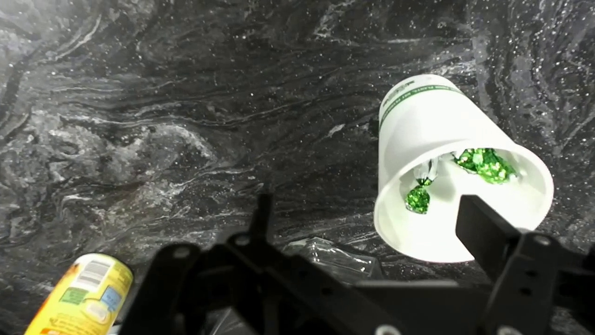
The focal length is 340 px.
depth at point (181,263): 4.0 inches
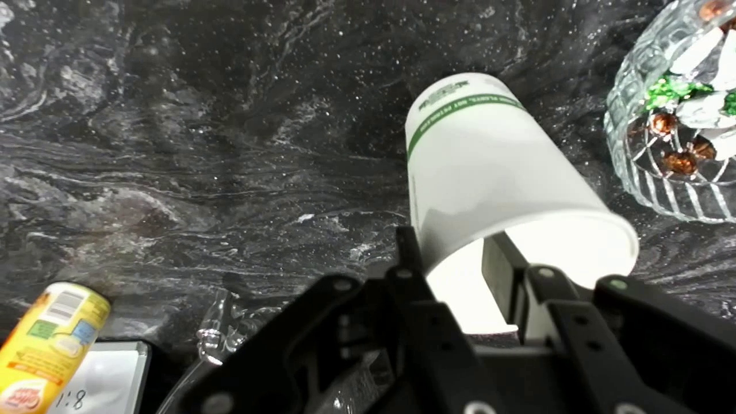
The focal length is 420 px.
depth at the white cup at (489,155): 6.5 inches
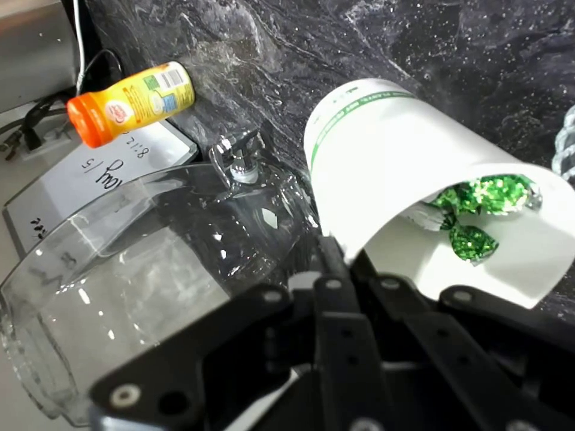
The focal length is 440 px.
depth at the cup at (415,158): 5.6 inches
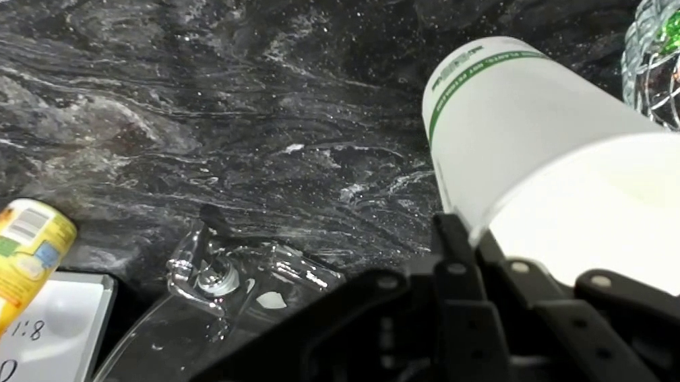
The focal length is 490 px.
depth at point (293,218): 17.6 inches
